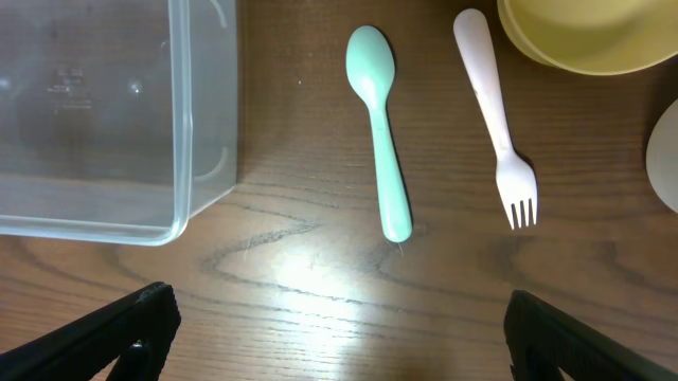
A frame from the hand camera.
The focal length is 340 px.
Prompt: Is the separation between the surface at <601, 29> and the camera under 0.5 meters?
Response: yes

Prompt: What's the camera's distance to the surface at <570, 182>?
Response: about 0.25 meters

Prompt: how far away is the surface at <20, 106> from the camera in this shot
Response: about 0.29 meters

